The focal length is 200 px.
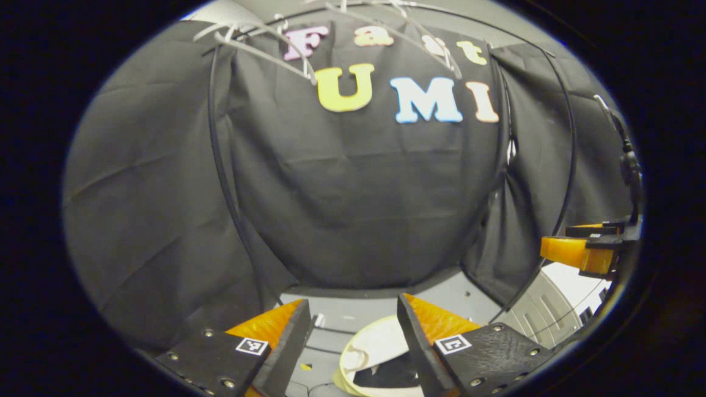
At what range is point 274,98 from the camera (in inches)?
33.35

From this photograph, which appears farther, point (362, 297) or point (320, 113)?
point (362, 297)

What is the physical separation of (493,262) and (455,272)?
11.27 inches

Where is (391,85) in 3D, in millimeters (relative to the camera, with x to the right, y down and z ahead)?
(200, -665, 843)

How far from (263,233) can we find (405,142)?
96.0cm

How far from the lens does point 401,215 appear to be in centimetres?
101.0

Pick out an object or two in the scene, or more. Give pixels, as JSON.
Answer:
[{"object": "black clothes", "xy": [388, 377]}, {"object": "hangers", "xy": [266, 45]}, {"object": "hamper", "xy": [373, 351]}]

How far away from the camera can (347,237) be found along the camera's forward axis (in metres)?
1.032

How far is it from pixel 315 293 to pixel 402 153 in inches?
43.52

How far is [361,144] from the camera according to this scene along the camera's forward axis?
36.65 inches

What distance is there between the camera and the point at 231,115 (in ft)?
2.724

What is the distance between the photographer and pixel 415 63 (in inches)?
31.17

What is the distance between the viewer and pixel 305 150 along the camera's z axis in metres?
0.926

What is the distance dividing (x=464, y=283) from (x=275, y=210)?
1303 millimetres

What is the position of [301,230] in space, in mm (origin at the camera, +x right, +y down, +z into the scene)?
(-281, 195, 1019)

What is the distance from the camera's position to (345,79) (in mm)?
838
